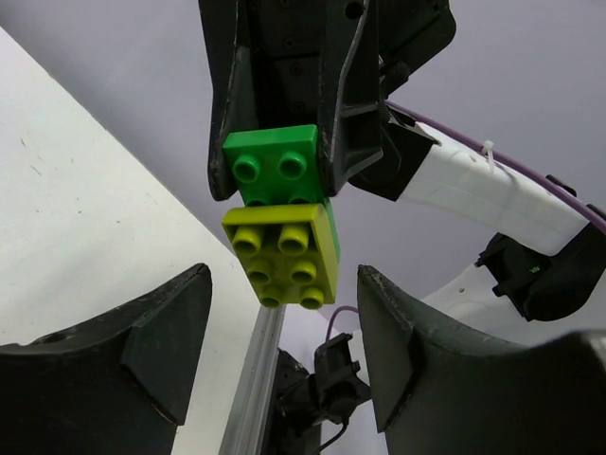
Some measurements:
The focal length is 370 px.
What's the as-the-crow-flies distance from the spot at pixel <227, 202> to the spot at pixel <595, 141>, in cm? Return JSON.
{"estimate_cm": 62.8}

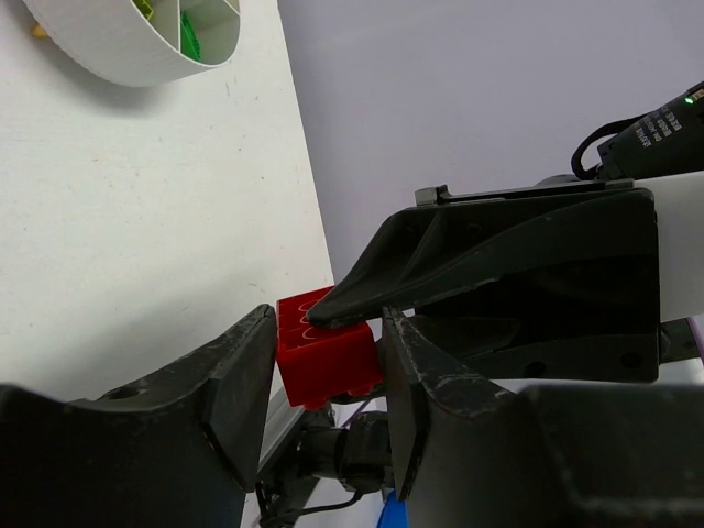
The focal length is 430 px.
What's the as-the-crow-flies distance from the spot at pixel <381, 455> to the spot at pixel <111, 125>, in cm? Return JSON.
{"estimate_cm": 42.7}

